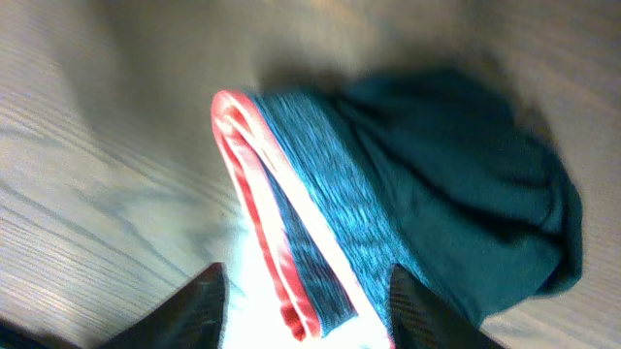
From the hand's current position, the dark fabric at pixel 442,193 is to the right.
The approach depth from the fingertips to the dark fabric at pixel 442,193 is about 12.7 centimeters.
